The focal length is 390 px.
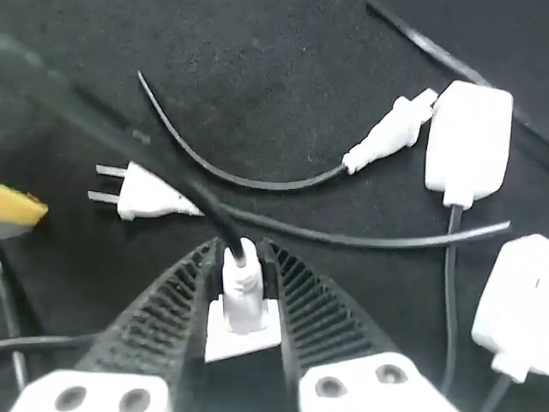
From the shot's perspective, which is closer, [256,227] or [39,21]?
[256,227]

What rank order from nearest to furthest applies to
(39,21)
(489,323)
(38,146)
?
1. (489,323)
2. (38,146)
3. (39,21)

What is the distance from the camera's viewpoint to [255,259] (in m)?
0.12

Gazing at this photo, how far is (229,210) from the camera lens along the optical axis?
17.4 cm

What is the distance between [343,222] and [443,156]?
54 millimetres

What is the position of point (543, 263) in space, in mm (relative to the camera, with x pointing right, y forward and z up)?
(111, 157, -26)

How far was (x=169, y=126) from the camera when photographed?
186 millimetres

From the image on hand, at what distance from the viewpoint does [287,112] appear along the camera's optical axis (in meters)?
0.20

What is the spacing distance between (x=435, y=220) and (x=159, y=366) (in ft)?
0.47

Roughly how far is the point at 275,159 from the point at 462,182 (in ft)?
0.28

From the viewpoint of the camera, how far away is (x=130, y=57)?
0.20 meters

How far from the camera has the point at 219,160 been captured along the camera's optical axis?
0.18 m

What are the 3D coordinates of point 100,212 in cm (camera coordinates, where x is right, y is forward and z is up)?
(-7.5, 17.5, -0.6)

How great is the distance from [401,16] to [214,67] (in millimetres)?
108

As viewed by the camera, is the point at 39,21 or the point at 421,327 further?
the point at 39,21

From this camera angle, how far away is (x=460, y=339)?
0.17 metres

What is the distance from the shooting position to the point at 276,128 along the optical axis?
0.630 ft

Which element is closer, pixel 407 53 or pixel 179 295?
pixel 179 295

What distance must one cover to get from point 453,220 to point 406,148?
41mm

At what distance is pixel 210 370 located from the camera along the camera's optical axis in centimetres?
15.7

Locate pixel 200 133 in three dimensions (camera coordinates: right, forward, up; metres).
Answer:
(-0.033, 0.189, 0.032)

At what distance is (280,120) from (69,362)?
140mm

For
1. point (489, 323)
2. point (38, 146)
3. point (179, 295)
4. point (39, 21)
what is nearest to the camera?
point (179, 295)
